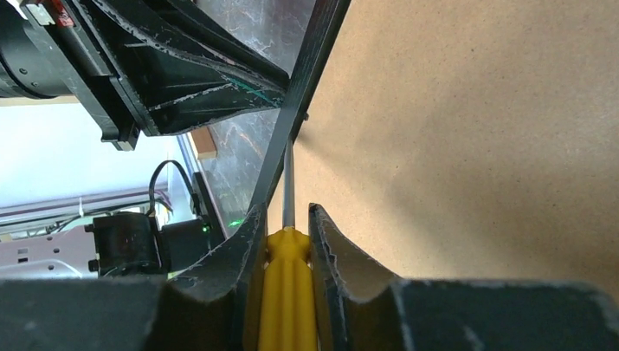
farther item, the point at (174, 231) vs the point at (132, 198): point at (132, 198)
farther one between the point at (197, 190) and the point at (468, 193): point at (197, 190)
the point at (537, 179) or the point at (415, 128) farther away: point at (415, 128)
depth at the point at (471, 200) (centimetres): 13
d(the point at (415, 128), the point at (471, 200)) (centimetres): 3
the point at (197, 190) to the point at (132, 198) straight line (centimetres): 35
